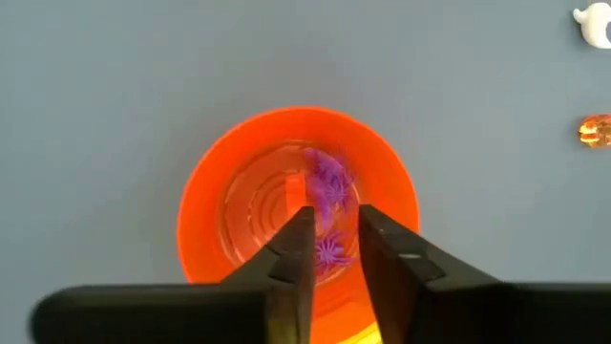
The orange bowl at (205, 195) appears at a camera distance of 6.3 in.
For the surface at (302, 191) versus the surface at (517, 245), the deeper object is the surface at (517, 245).
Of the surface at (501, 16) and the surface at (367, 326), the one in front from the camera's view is the surface at (367, 326).
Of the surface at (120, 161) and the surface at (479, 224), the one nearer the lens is the surface at (120, 161).
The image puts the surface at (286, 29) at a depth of 7.5 in.
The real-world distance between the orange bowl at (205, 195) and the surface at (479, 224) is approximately 7.2 in.
